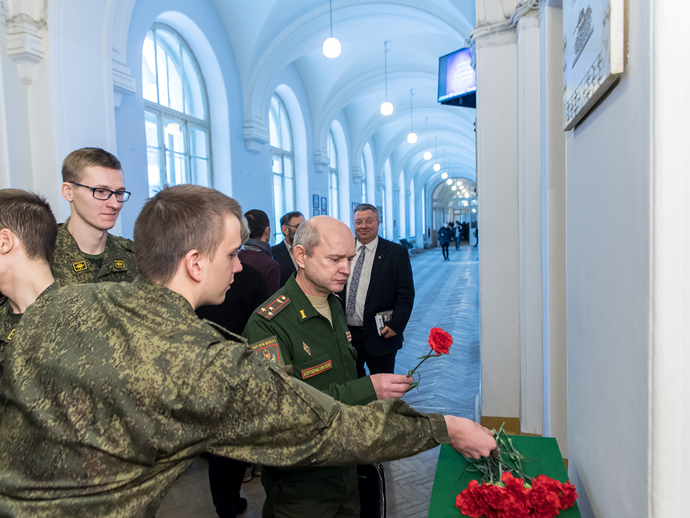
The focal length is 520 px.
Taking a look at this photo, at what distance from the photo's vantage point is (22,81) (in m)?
4.86

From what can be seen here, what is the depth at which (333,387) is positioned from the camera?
1793 millimetres

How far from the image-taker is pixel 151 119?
804 cm

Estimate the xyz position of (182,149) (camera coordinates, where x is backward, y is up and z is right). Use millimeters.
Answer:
(-8771, 1884, -2805)

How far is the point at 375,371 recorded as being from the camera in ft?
12.8

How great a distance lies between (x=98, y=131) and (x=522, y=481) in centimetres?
536

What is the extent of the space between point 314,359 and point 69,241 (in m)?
1.29

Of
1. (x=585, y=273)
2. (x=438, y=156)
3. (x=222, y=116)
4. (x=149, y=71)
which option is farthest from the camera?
(x=438, y=156)

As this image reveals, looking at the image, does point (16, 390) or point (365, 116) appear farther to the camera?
point (365, 116)

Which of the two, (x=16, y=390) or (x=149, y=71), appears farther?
(x=149, y=71)

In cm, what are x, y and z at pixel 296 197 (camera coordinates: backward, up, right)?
(-1364, 164, -130)

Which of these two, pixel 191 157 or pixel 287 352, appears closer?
pixel 287 352

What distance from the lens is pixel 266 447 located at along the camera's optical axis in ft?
3.70

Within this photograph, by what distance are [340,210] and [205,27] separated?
10.1m

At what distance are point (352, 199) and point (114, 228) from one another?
13.4 metres

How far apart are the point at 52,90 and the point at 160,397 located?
16.1ft

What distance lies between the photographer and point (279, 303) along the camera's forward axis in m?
2.02

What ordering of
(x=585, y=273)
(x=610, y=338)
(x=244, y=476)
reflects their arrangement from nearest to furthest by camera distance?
(x=610, y=338)
(x=585, y=273)
(x=244, y=476)

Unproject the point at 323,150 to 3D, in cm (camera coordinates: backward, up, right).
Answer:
(-1411, 297, -61)

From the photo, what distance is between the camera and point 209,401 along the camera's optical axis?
1.03 m

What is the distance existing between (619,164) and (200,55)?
9039 mm

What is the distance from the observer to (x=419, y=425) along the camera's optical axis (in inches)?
51.2

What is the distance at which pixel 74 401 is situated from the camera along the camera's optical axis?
1034 millimetres
